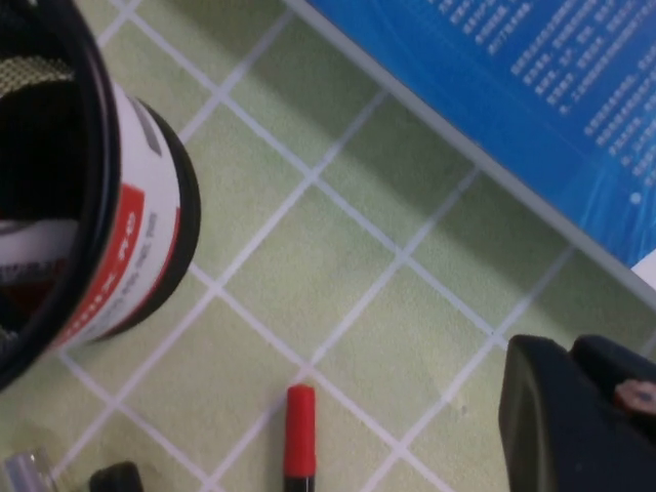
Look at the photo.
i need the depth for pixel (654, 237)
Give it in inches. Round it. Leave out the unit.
7
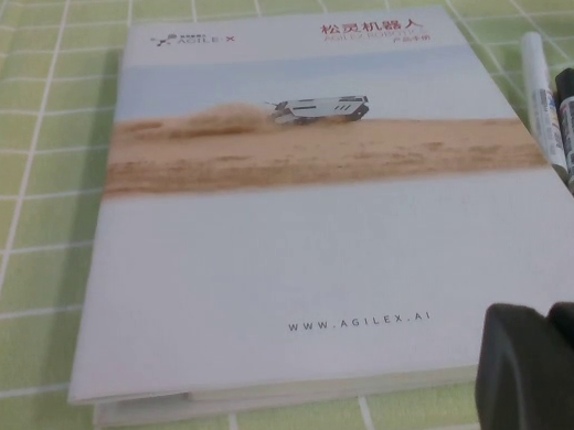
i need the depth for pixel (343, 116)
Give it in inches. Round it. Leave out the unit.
14
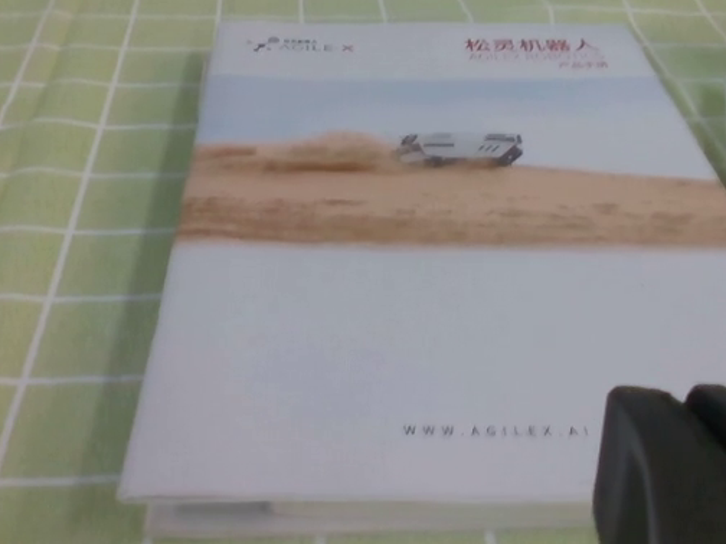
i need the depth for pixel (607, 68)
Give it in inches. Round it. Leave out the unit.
17
